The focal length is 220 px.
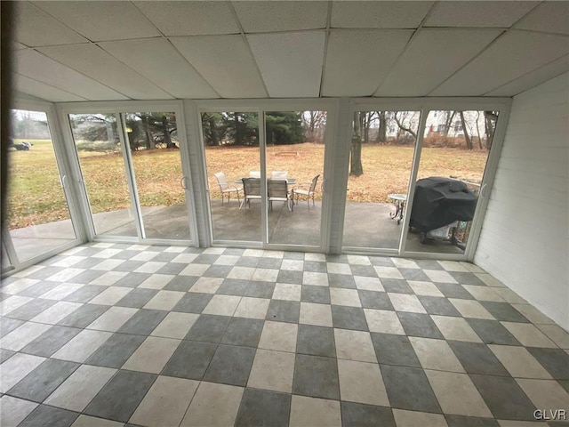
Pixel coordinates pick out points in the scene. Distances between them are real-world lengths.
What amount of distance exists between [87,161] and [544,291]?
19.6 ft

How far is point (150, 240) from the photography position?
366 centimetres

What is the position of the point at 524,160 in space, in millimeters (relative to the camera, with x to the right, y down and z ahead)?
(2635, -582, 2414)

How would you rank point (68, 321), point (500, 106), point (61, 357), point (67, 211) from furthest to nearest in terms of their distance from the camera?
point (67, 211) > point (500, 106) > point (68, 321) > point (61, 357)

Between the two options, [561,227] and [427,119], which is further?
[427,119]

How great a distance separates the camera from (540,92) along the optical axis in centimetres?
221

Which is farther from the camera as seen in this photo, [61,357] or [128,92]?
[128,92]

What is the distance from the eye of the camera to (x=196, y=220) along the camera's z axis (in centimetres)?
346

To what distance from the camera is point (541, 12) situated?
1255 mm

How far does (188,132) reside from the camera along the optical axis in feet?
10.2

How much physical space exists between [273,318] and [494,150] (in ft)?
10.9

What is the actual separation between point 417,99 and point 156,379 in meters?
3.77

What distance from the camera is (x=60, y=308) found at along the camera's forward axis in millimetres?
2176

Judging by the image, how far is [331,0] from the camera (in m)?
1.22

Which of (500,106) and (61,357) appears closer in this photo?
(61,357)

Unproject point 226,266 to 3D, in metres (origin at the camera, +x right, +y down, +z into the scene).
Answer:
(-0.79, 0.72, 2.97)

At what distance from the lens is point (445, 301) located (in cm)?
231

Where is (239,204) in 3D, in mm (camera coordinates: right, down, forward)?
(-904, -188, 4418)

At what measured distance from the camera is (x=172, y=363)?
1.63 meters

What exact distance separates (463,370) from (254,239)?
291 centimetres

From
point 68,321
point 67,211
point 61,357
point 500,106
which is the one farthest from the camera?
point 67,211

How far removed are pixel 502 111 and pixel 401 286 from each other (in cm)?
242

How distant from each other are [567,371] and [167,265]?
3919 mm
